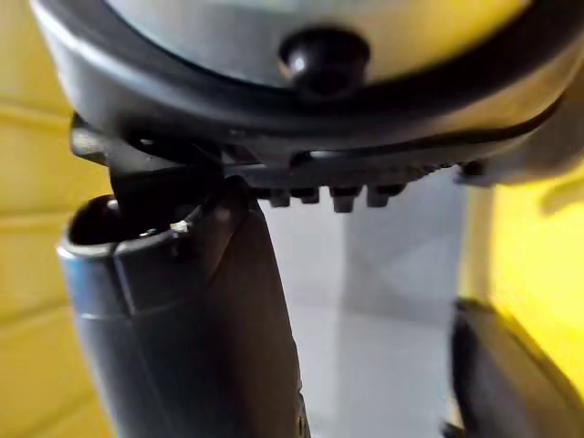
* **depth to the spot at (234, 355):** 7 cm
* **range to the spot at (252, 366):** 7 cm
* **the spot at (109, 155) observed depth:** 6 cm
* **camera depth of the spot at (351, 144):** 6 cm
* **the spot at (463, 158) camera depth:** 7 cm
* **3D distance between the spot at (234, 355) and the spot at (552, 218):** 11 cm
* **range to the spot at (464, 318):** 12 cm
